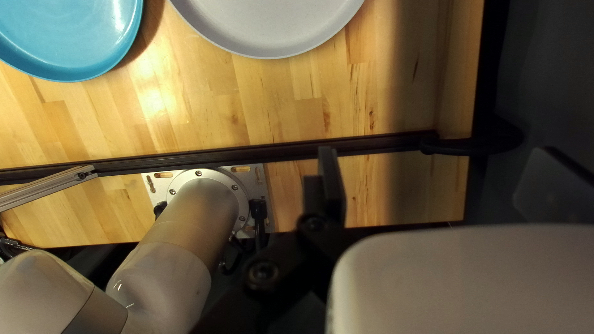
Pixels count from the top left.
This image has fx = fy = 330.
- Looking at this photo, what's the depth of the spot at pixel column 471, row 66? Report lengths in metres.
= 0.393
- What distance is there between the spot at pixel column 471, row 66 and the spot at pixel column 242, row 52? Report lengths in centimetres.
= 27.4
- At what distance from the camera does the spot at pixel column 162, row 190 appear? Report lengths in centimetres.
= 50.1
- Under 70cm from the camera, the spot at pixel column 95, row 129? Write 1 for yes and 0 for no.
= 1
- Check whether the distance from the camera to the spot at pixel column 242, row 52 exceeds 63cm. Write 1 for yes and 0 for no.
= 0
